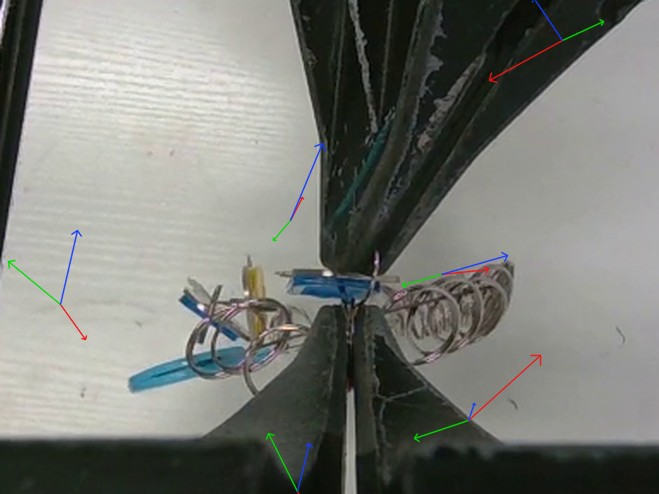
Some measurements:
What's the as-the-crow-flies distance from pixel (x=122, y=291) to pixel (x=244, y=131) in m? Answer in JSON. {"estimate_m": 0.094}
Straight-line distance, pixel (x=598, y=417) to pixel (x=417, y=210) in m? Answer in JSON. {"estimate_m": 0.251}
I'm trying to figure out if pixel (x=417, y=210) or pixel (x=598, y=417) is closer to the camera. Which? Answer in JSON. {"estimate": "pixel (x=417, y=210)"}
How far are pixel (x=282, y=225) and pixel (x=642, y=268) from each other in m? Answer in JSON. {"estimate_m": 0.189}
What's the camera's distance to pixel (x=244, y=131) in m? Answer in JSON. {"estimate_m": 0.324}
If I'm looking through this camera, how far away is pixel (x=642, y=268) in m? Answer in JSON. {"estimate_m": 0.342}
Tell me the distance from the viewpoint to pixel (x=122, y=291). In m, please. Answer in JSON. {"estimate_m": 0.314}
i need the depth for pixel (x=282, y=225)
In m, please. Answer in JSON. {"estimate_m": 0.323}
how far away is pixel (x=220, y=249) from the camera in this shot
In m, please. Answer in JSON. {"estimate_m": 0.319}
